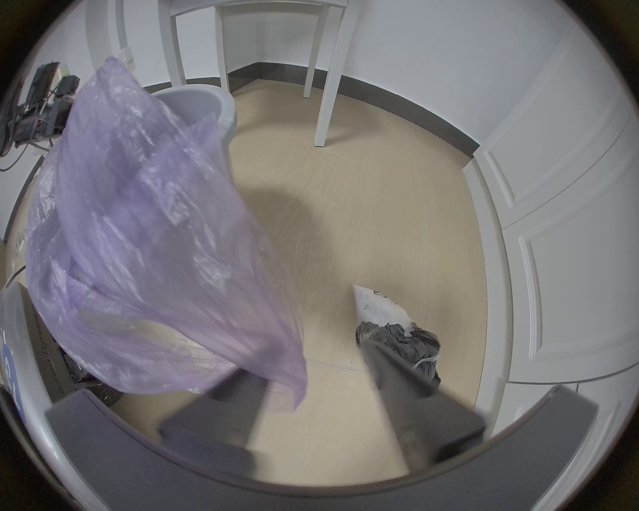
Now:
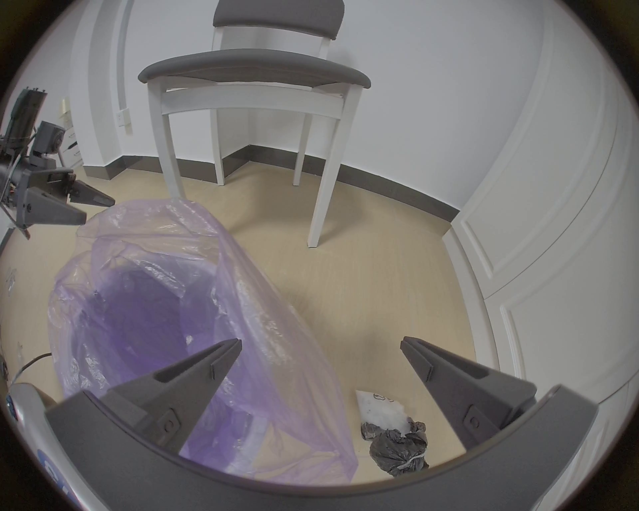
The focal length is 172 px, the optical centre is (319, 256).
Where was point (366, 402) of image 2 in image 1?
[364, 297]
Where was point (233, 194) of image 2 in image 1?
[240, 103]
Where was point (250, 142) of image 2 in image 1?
[259, 60]
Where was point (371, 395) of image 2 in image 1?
[371, 291]
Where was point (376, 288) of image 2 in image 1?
[386, 192]
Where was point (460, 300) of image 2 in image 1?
[476, 230]
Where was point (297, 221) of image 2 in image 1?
[304, 124]
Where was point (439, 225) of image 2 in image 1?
[460, 157]
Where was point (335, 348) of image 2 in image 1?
[335, 239]
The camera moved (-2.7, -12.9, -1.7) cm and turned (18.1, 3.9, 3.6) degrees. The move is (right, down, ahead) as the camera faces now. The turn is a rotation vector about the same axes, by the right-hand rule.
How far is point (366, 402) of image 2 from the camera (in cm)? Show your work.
Match in image 1: (364, 297)
Lens distortion: too large to triangulate
Depth ≈ 25.4 cm
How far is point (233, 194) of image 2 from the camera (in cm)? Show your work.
Match in image 1: (240, 103)
Lens distortion: too large to triangulate
Depth ≈ 61.8 cm
